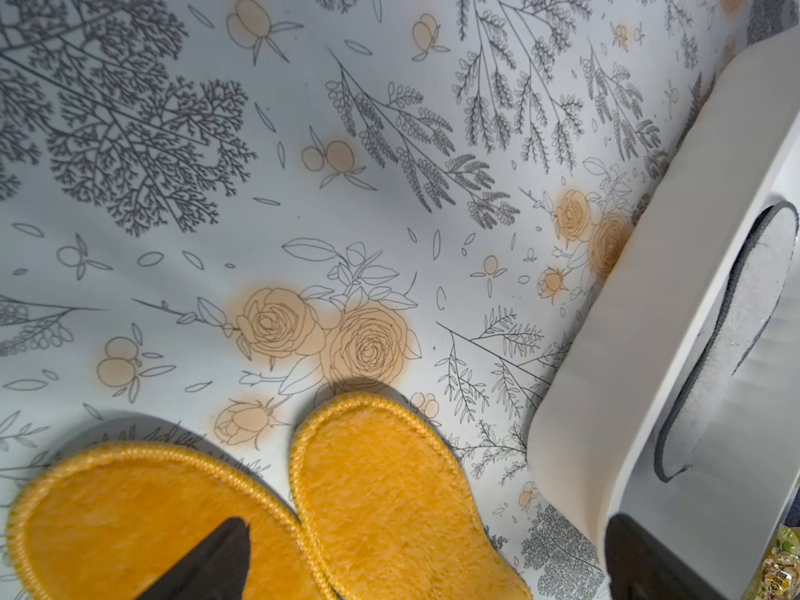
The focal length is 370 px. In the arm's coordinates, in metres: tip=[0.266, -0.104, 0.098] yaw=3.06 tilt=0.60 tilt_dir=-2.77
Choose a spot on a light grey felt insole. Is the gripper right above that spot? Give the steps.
Light grey felt insole: pixel (756, 277)
Going straight down, the gripper lands at: (331, 418)
Error right in the image: about 0.352 m
Error up in the image: about 0.037 m
Image right, in the arm's axes = (cos(yaw), sin(yaw)) = (cos(3.06), sin(3.06)) = (-0.997, 0.082)
Image up, in the arm's axes = (-sin(yaw), cos(yaw)) = (-0.082, -0.997)
Move = error right * image right + error up * image up = 0.352 * (-0.997, 0.082) + 0.037 * (-0.082, -0.997) = (-0.354, -0.008) m
New position = tip + move = (0.266, -0.104) + (-0.354, -0.008) = (-0.088, -0.112) m
Length of the move = sqrt((-0.354)^2 + (-0.008)^2) = 0.354 m
Lined up (within 0.02 m)? 0.354 >= 0.02, so no
